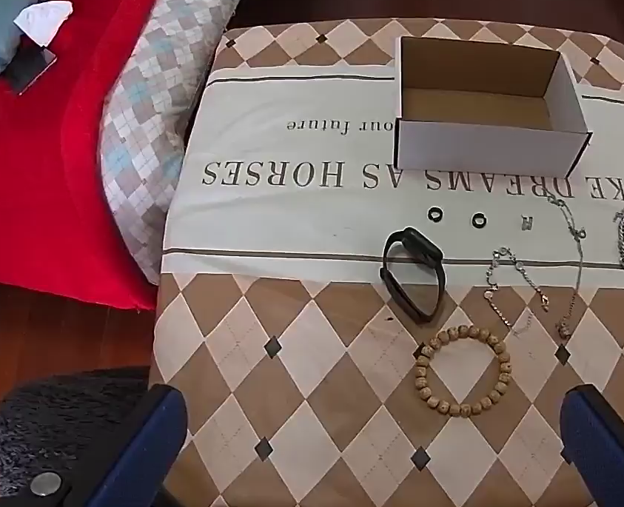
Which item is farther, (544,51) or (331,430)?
(544,51)

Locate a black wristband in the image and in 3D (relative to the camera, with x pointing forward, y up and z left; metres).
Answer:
(413, 274), at (0.378, -0.018, -0.086)

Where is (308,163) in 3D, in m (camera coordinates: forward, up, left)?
(0.443, 0.088, 0.004)

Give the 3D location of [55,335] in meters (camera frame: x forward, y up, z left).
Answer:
(0.889, -0.179, 0.579)

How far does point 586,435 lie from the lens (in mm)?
85

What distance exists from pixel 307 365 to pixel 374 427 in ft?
0.237

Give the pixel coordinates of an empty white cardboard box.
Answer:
[487,108]

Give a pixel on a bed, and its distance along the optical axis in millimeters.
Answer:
(49, 159), 466 millimeters

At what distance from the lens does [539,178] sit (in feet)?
1.328

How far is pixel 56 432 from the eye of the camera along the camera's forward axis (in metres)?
0.304

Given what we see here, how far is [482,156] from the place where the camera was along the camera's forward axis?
391 millimetres

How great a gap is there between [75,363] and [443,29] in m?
0.915

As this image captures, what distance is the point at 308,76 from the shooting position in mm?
501

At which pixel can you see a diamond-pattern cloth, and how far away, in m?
[339,419], 0.335 m

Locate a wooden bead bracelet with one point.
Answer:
[463,371]

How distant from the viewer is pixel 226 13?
643 mm

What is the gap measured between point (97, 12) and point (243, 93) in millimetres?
299

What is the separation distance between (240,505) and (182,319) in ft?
0.541

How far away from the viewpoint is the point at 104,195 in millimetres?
497

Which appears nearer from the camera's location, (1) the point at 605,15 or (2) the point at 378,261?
(2) the point at 378,261

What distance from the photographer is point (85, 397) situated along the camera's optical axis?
1.161 feet

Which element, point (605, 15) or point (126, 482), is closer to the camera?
point (126, 482)
